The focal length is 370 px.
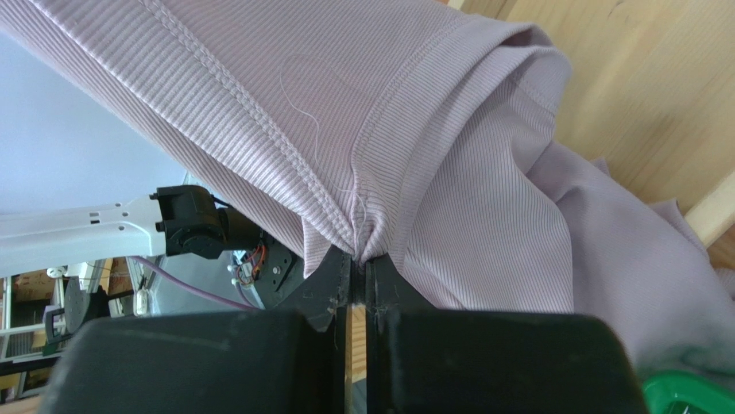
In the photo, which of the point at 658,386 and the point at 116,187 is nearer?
the point at 658,386

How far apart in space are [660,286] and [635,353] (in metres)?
0.042

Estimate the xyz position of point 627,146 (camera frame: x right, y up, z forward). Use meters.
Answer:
(0.181, 0.040, 0.250)

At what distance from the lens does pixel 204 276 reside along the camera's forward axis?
709mm

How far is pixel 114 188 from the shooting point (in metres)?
0.737

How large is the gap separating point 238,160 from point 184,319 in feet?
0.275

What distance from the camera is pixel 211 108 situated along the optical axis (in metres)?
0.108

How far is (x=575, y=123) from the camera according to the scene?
27.4cm

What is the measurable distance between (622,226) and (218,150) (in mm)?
220

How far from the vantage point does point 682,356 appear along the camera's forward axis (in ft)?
0.670

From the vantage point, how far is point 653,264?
201 mm

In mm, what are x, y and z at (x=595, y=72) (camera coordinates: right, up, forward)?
(169, 97, 266)

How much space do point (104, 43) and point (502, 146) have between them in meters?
0.174

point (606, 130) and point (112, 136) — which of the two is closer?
point (606, 130)

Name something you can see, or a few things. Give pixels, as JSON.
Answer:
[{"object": "folds", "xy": [414, 130]}]

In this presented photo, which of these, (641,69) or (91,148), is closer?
(641,69)

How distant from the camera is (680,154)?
23.0 cm

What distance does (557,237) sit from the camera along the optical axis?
203 millimetres
